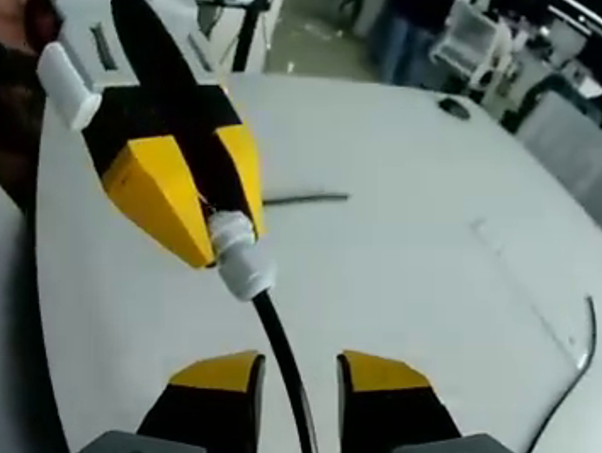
How far away does the spot at [349, 155] sit from the point where this was shot, in m? Leave out the unit.
Answer:
0.555
Along the viewing direction, how far away is the gland at pixel [238, 252], in m? Leave out the unit.
Answer:
0.120
How far does the spot at [101, 443] sit from the spot at [349, 155], in m? Leave out the unit.
Answer:
0.536
I'm trying to figure out how much farther back the spot at [395, 104] is than the spot at [388, 252]. Any idea, in m? Leave out the unit.
Answer:
0.345
which one is more distant the spot at [101, 443] or the spot at [293, 176]
Answer:
spot at [293, 176]
Give me the depth of the spot at [89, 179]. (in m) Leave out the unit.
Answer:
0.347
In three-dimensional space, how far apart are the gland at pixel [238, 252] and the spot at [293, 176], in m? Leave out the unit.
Answer:
0.359
What's the depth of the spot at [363, 194] in this frame, in m? Leave out the unit.
Answer:
0.495
